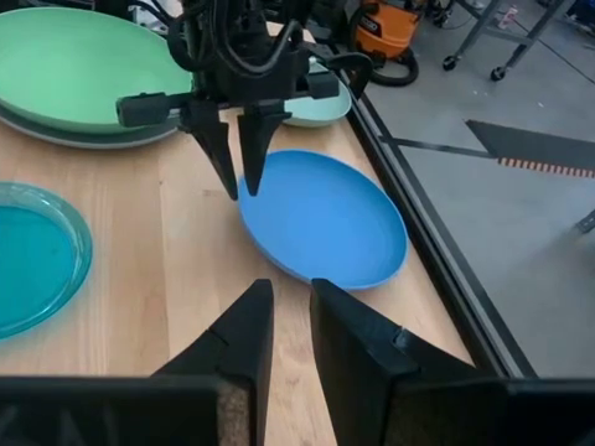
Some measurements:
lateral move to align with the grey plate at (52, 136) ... left 213 millimetres
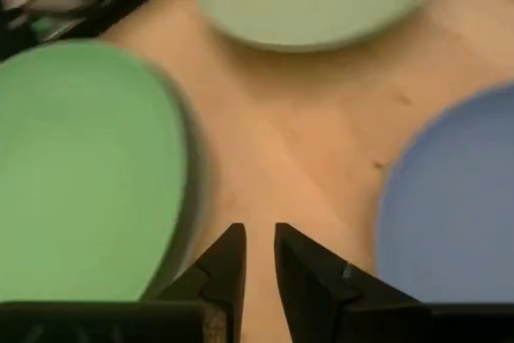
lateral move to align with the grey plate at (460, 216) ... right 123 millimetres
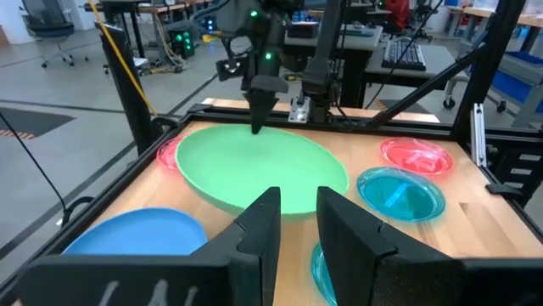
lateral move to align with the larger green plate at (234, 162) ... left 76 millimetres
